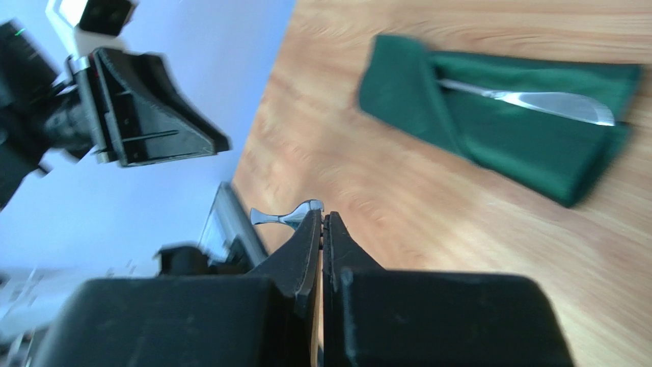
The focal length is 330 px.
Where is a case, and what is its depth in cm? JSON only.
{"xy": [497, 123], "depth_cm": 25.5}
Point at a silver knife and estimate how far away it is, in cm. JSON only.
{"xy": [535, 100], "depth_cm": 23.6}
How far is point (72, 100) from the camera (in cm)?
29.6
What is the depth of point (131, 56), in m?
0.286
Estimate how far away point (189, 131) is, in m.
0.277
